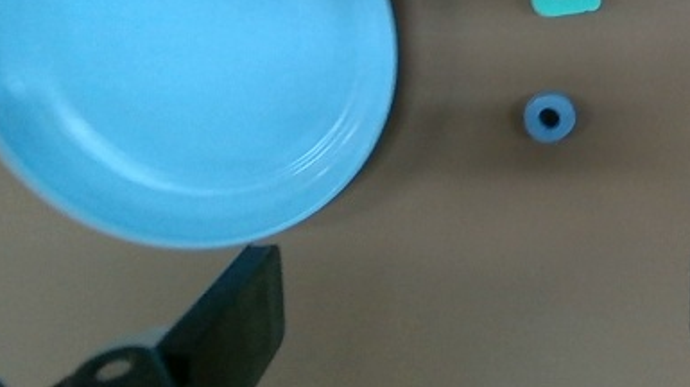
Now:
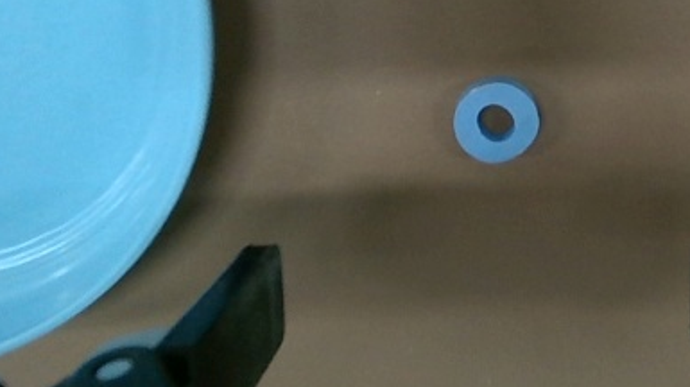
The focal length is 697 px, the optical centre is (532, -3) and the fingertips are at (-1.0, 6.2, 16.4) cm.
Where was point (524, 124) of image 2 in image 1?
[566, 121]
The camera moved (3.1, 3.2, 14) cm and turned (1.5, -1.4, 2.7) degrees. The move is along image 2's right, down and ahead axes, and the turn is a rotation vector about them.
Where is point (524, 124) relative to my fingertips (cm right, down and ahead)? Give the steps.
Same point in image 1: (566, 121)
Lens distortion: small
Corrected for the turn = (566, 121) rotated by (-1.5, 1.4, -2.7) degrees = (590, 138)
Disparity in x = 590 - 524 = 66 px
Pixels from centre = 590 - 532 = 58 px
Depth = (focal length * move right - pixels from centre * move ahead) / disparity = (697 * 3.1 - 58 * 14) / 66 = (2160.7 - 812) / 66 = 1348.7 / 66 = 20.4 cm
Right of the camera = (x - centre x) * depth / focal length = (524 - 532) * 20.4 / 697 = -0.2 cm
Down from the camera = (y - centre y) * depth / focal length = (124 - (-3)) * 20.4 / 697 = 3.7 cm
From the fingertips = (right, down, depth) - fingertips = (-0.2, 3.7, 20.4) - (-1.0, 6.2, 16.4) = (0.8, -2.5, 4.0) cm
Between the fingers? no
